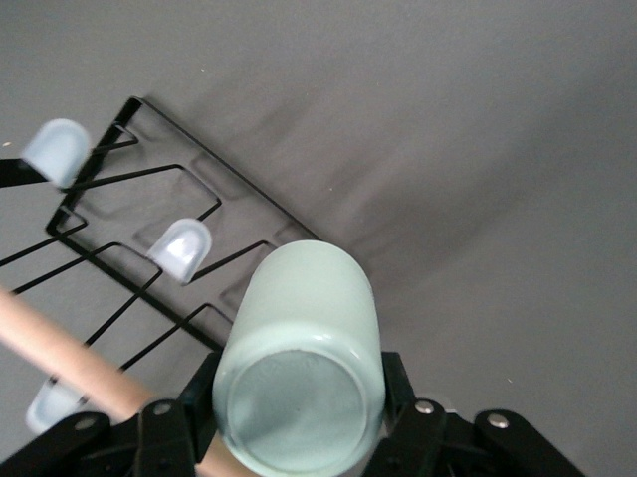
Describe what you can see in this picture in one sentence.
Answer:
A pale green cup is held upside down or tilted between the gripper's fingers, next to a wire rack with white-tipped ends and a wooden rod, over a plain grey surface.
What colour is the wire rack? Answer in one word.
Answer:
Black
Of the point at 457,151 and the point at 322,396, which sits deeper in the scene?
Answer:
the point at 457,151
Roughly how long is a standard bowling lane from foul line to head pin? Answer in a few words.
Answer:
About 18 metres (60 feet)
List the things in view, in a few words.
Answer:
Cup, wire rack, wooden rod, gripper fingers
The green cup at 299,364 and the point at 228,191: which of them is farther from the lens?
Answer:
the point at 228,191
